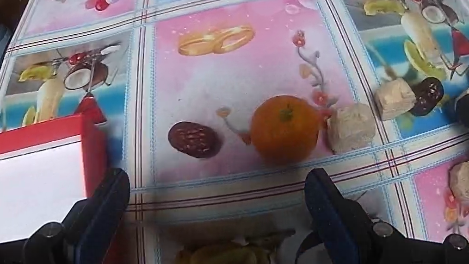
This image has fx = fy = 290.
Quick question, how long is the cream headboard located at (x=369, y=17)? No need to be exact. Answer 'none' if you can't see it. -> none
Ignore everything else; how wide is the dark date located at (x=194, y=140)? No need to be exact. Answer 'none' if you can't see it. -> approximately 2 cm
